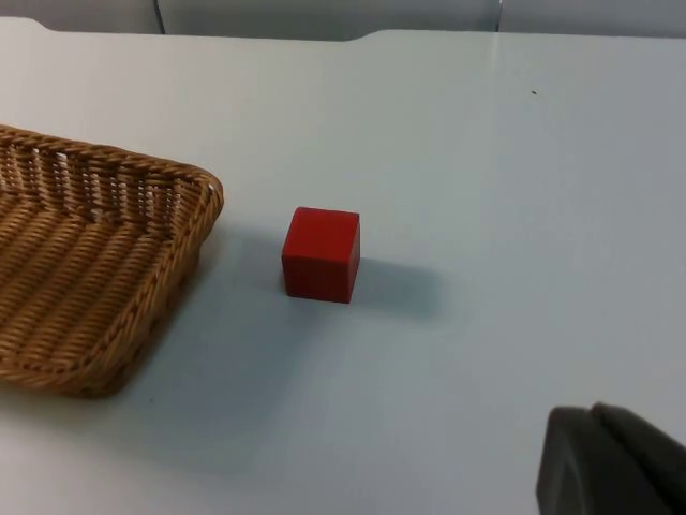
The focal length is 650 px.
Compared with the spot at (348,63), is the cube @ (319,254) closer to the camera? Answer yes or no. yes
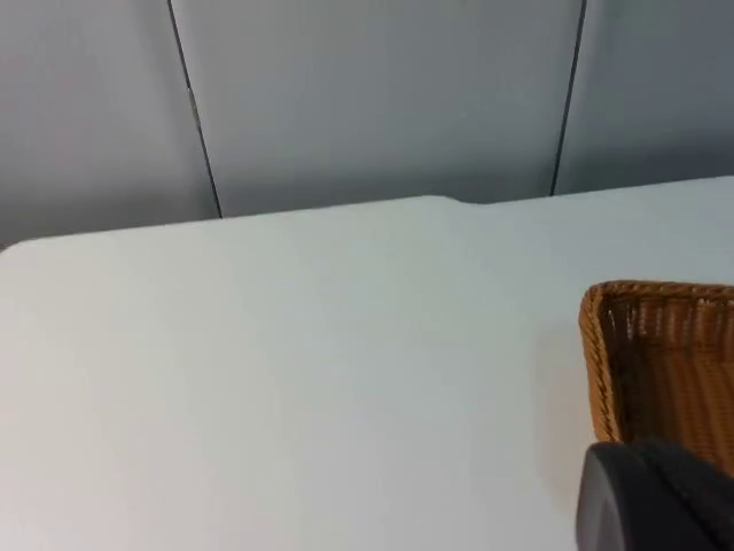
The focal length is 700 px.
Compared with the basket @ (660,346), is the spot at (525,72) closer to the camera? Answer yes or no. no
